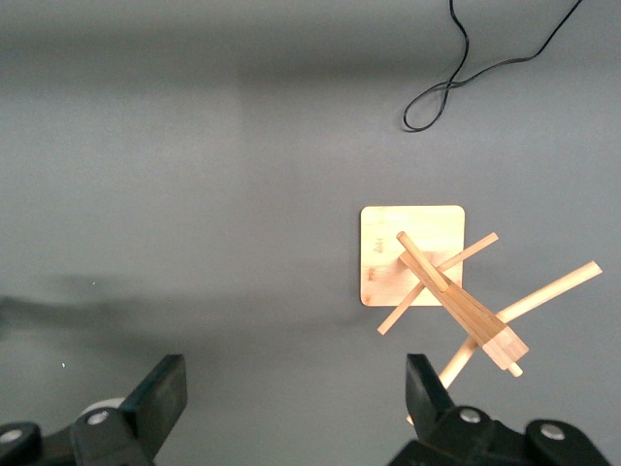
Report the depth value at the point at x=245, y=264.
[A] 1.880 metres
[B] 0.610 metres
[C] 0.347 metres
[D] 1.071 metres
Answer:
[B] 0.610 metres
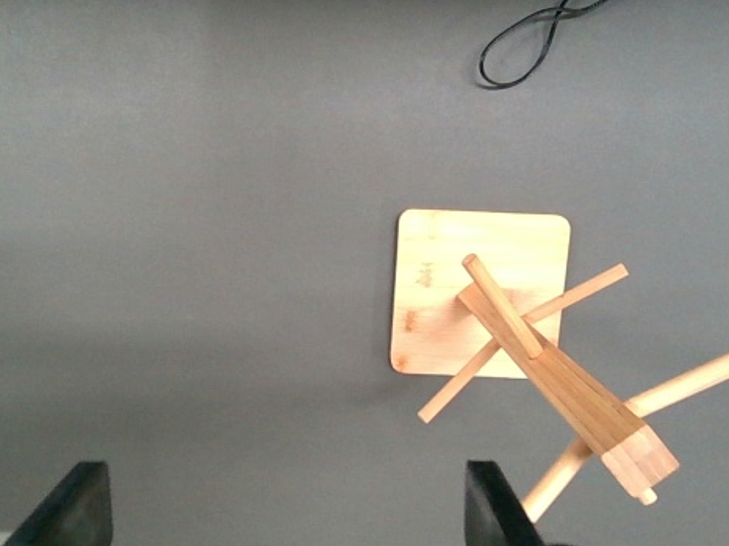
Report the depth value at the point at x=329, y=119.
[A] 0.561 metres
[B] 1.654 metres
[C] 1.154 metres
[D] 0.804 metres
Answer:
[A] 0.561 metres
